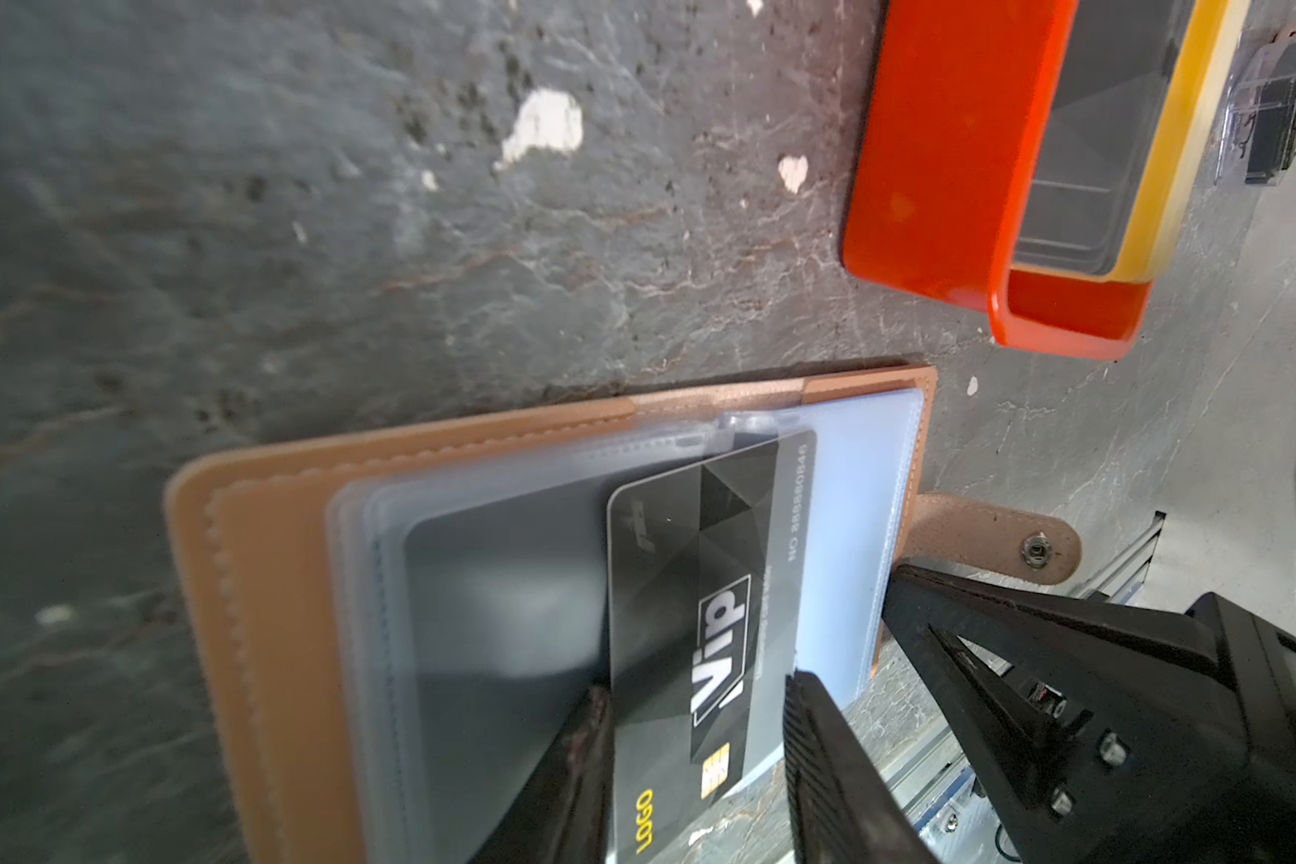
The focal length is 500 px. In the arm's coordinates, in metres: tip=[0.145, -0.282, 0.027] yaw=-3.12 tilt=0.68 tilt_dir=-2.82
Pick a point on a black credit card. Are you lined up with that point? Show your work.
Black credit card: at (707, 622)
Going straight down, the gripper lands at: (670, 686)
Gap right in the image ~ 0.009 m
Gap up in the image ~ 0.010 m
Image right, in the arm's axes = (cos(yaw), sin(yaw)) = (cos(-3.12), sin(-3.12)) = (-1.000, -0.022)
Image up, in the arm's axes = (-sin(yaw), cos(yaw)) = (0.022, -1.000)
Move = gap right * image right + gap up * image up = 0.009 * (-1.000, -0.022) + 0.010 * (0.022, -1.000) = (-0.009, -0.010) m
New position = tip + move = (0.145, -0.282) + (-0.009, -0.010) = (0.136, -0.292) m
Length of the move = sqrt((-0.009)**2 + (-0.010)**2) = 0.013 m
Lined up (within 0.02 m)? 0.013 < 0.02, so yes
